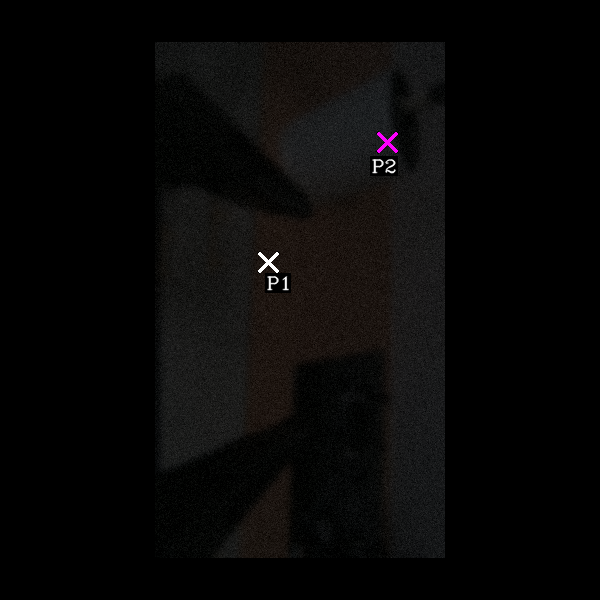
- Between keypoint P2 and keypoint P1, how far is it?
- Roughly 9.6 inches.
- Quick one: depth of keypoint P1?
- Roughly 16.6 inches.
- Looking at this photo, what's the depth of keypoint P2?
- Roughly 14.4 inches.
